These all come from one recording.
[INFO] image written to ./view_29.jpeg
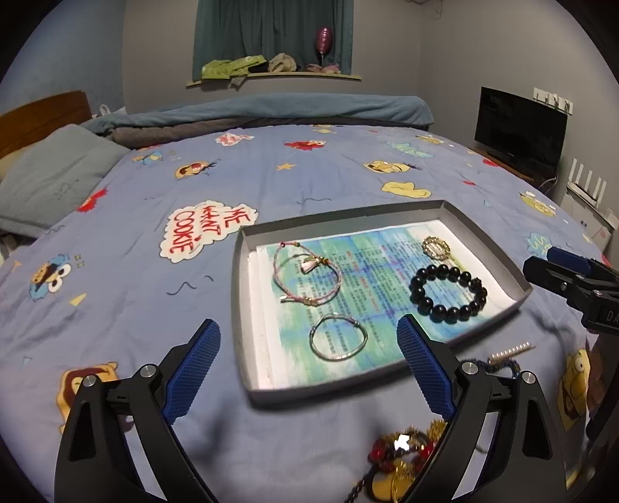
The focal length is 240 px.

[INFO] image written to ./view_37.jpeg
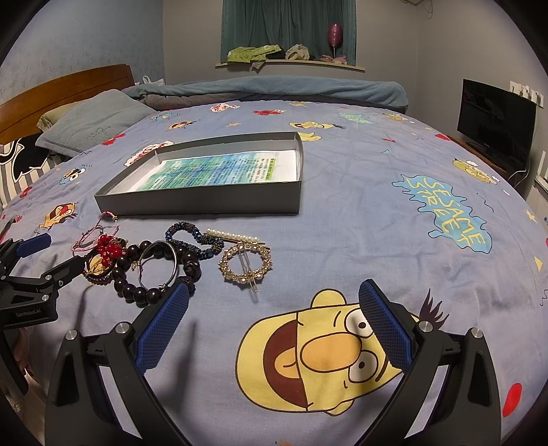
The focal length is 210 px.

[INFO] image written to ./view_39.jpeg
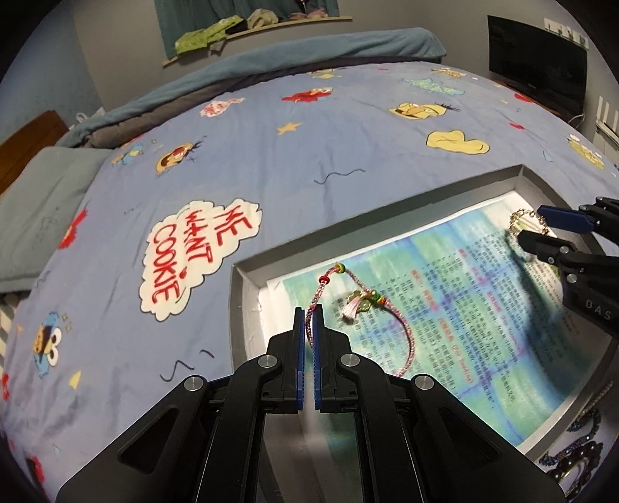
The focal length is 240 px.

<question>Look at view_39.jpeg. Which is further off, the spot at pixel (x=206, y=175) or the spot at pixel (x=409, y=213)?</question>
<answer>spot at pixel (x=206, y=175)</answer>
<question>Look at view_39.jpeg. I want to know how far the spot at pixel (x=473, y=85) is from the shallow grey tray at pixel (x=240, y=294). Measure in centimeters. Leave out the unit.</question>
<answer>81.8</answer>
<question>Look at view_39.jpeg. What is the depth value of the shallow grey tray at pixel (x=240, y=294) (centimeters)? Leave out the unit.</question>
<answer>15.4</answer>
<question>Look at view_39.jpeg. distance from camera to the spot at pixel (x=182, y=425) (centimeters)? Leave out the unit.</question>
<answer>4.2</answer>
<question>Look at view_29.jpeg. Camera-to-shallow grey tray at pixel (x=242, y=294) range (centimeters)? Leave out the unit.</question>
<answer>21.3</answer>
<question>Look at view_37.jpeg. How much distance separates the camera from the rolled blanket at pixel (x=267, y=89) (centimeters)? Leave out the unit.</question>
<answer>101.2</answer>
